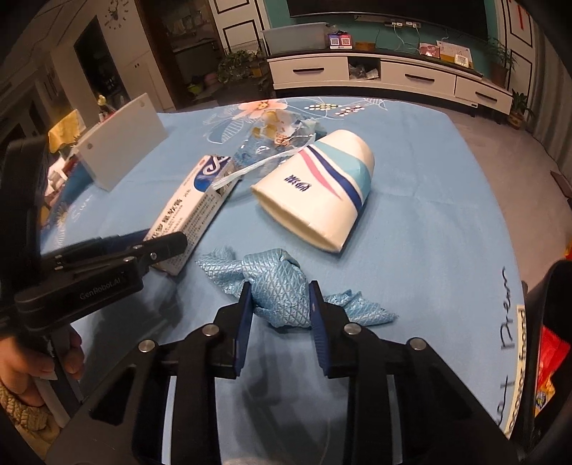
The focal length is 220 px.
I'd like to know the distance between pixel (134, 298) and the white paper cup located at (318, 193). [cm] Format: JSON
Answer: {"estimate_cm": 18.7}
Q: distance between pixel (166, 354) and the crumpled blue cloth located at (277, 283) (cm)? Format: JSON
Answer: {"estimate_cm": 6.4}
Say how far pixel (221, 340) is from pixel (289, 141). [cm] Format: JSON
Answer: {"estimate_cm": 20.9}
Tell me which of the white paper cup located at (318, 193) and pixel (248, 361) is more distant from the lens. Format: JSON
Answer: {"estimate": "white paper cup located at (318, 193)"}
Which of the crumpled blue cloth located at (277, 283) and pixel (134, 298) is at the front, depth-wise? Format: JSON
Answer: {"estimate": "crumpled blue cloth located at (277, 283)"}
Tell me the distance from the viewpoint to pixel (231, 355). [cm] Format: JSON
Answer: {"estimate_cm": 6.7}
Say which is nearer to the lens: pixel (289, 141) or pixel (166, 354). Format: JSON
Answer: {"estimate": "pixel (166, 354)"}
Could you tell me how far apart pixel (231, 355) and pixel (185, 135) really are (cm)? Format: JSON
Answer: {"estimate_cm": 42.3}
